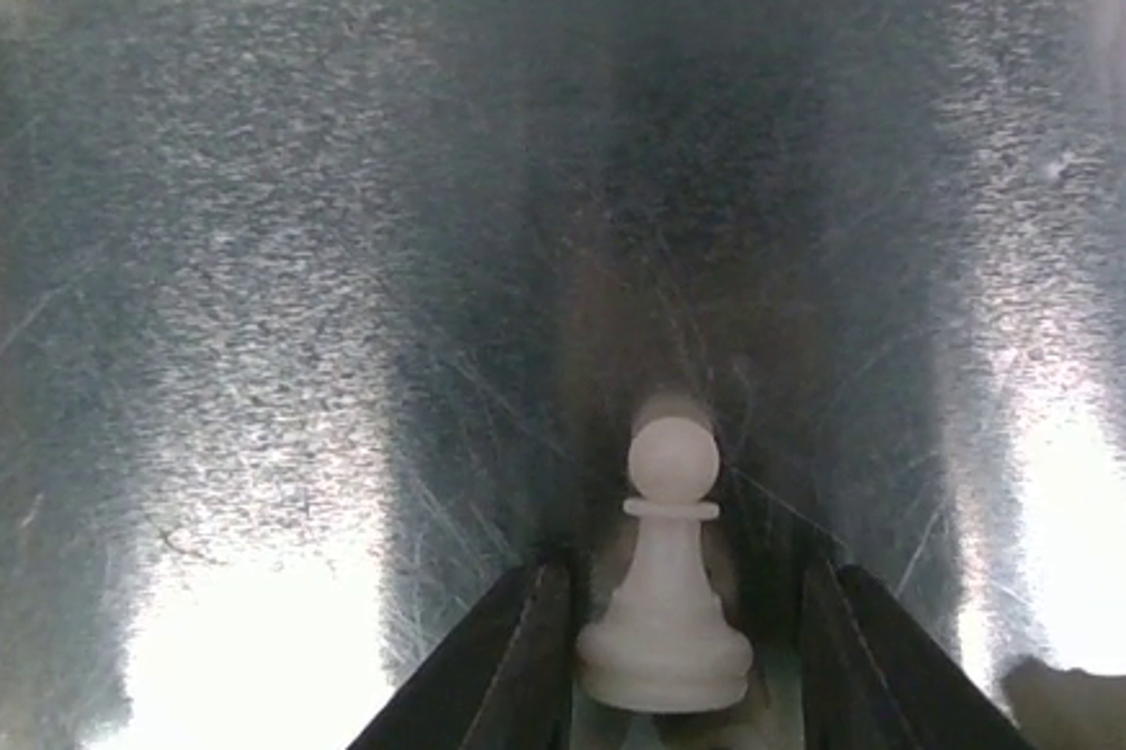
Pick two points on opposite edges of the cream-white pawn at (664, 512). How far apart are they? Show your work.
Physical size ~ 2.8 cm
Edge pixels: (664, 398), (664, 712)
Apparent size = 712 - 398 = 314 px
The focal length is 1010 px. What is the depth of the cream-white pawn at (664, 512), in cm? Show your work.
Distance = focal length * physical size / apparent size = 1010 * 2.8 / 314 = 9.0 cm
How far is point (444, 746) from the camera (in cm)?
6.2
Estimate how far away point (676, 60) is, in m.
0.09
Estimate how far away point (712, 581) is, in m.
0.10
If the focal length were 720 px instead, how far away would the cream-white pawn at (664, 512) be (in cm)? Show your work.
Distance = focal length * physical size / apparent size = 720 * 2.8 / 314 = 6.4 cm
